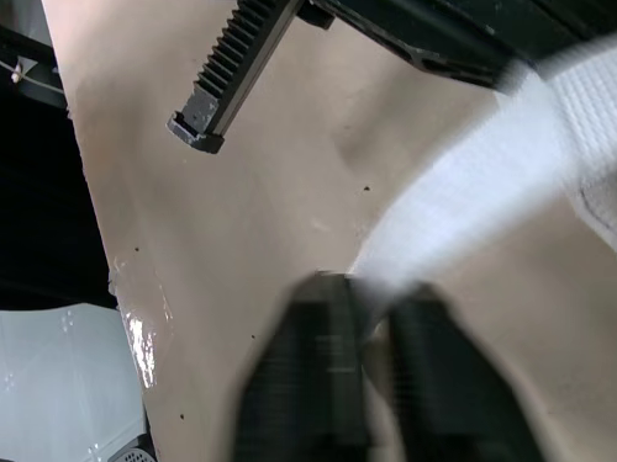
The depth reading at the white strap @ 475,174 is 6.6 centimeters.
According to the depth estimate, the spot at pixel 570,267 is 11.6 centimeters from the camera.
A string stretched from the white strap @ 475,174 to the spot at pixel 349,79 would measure 10.8 centimeters.
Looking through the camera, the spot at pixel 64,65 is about 28.7 centimeters away.
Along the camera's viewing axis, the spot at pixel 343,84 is 16.6 centimeters out.
